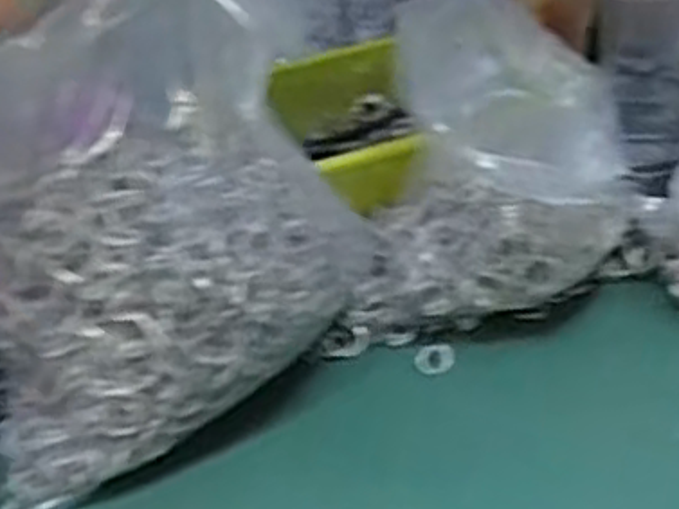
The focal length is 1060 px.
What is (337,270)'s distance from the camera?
0.589 meters

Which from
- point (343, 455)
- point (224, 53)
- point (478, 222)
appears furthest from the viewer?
point (478, 222)

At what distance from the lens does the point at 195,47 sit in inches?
19.65

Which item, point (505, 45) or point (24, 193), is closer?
point (24, 193)

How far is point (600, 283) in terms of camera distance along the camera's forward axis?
668mm

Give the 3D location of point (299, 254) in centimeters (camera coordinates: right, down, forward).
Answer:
(-2.0, 0.0, 54.2)

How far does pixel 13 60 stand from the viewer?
1.638 feet

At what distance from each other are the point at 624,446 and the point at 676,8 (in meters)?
0.320

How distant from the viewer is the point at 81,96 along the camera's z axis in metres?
0.501

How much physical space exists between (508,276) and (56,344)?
9.98 inches

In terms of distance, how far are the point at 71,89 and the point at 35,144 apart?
3.3 cm

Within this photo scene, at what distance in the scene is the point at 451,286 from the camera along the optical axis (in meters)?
0.613

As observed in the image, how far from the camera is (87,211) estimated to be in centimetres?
49.9

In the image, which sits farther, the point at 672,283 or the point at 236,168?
the point at 672,283

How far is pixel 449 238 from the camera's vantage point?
2.027ft

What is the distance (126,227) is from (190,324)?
5.6 centimetres

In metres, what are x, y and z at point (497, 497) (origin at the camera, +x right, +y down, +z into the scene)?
(0.077, 0.117, 0.522)

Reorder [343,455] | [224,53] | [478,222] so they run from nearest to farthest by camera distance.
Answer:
[224,53] < [343,455] < [478,222]

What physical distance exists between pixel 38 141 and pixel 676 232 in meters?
0.385

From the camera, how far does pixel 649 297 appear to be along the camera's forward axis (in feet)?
2.121

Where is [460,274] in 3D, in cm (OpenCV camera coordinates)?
(6.9, 1.1, 61.1)

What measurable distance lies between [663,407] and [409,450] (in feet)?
0.442

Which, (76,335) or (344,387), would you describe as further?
(344,387)
